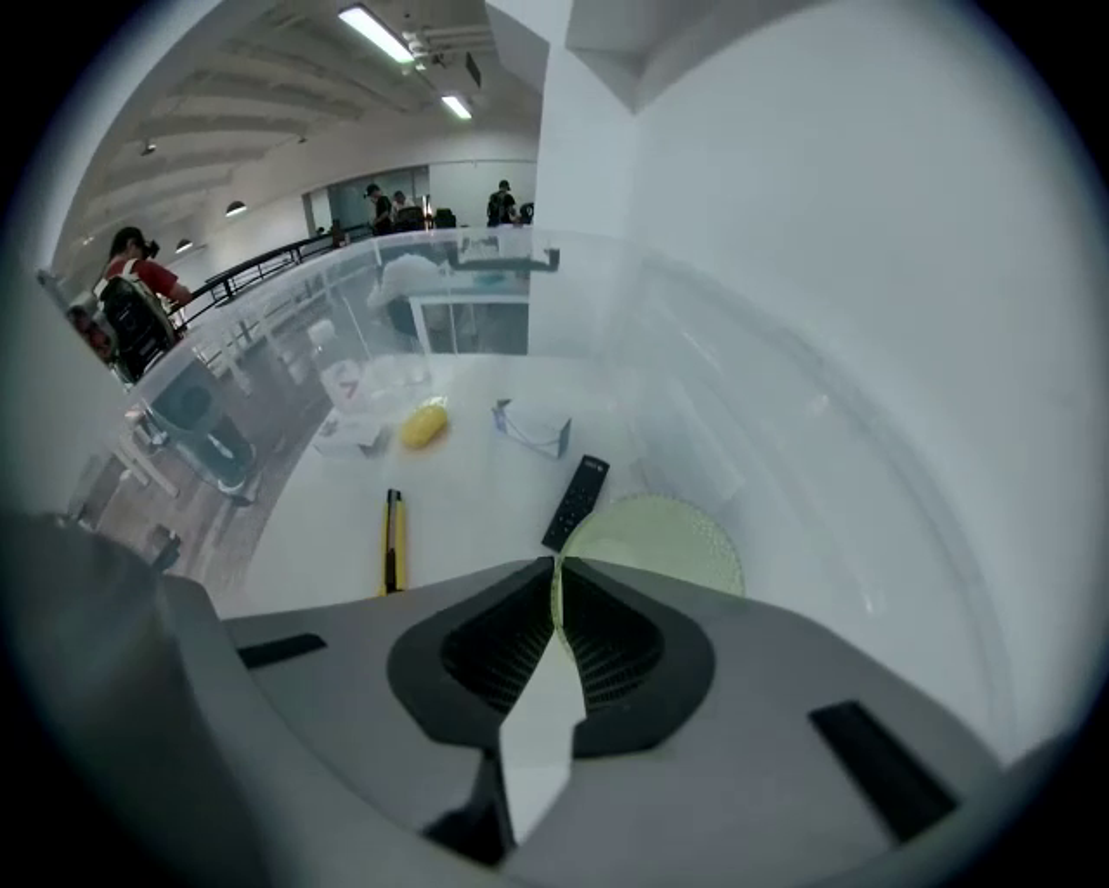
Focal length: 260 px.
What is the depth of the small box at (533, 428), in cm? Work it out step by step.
Real span ~ 12.5 cm
Endpoints: (494, 415), (568, 440)
Apparent span = sqrt((568 - 494)**2 + (440 - 415)**2) = 78 px
Depth = focal length * real span / apparent span = 260 * 12.5 / 78 = 41.7 cm
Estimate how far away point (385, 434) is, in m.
0.409
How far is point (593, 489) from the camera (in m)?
0.349
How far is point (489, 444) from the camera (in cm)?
41.2
